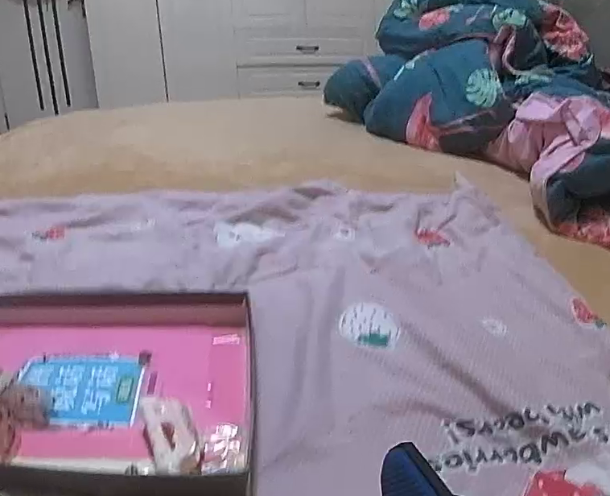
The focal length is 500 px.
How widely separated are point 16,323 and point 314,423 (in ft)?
1.122

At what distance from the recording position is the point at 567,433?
36.5cm

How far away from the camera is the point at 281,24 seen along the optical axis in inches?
99.84

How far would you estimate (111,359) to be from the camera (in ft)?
1.416

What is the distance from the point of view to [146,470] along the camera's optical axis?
328 mm

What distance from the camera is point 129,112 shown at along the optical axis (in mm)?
1598

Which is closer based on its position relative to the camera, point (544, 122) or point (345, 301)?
point (345, 301)

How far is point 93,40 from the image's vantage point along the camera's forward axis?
2397 mm

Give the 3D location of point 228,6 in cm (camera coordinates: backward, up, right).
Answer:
(-244.7, 132.4, -34.5)

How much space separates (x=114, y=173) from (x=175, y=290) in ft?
1.895

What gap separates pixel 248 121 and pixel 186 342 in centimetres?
105.4

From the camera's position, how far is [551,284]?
571 mm

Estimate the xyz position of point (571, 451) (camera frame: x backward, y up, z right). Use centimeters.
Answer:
(-34.9, -15.6, 23.6)

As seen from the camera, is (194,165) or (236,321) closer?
(236,321)

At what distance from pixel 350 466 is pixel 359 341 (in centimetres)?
14.7

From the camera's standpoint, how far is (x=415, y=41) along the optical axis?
1.291m

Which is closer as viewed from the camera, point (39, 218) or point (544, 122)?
point (39, 218)
